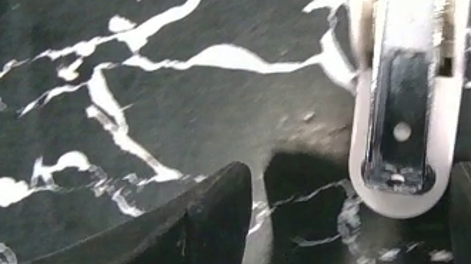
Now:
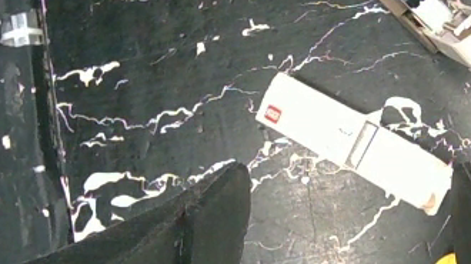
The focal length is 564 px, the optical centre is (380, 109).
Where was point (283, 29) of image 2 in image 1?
out of view
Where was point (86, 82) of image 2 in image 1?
out of view
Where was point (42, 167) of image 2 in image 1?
out of view
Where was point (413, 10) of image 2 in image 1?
out of view
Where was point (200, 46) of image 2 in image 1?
out of view
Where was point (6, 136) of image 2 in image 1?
out of view
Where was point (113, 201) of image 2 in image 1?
out of view
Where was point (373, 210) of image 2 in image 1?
out of view
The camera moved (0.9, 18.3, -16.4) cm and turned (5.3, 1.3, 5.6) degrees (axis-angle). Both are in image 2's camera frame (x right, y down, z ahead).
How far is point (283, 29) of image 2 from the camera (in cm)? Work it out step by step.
Same point in image 1: out of view, so can't triangulate
Depth ~ 31.9 cm
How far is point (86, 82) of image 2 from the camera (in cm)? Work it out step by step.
Same point in image 1: out of view, so can't triangulate
Depth ~ 33.5 cm
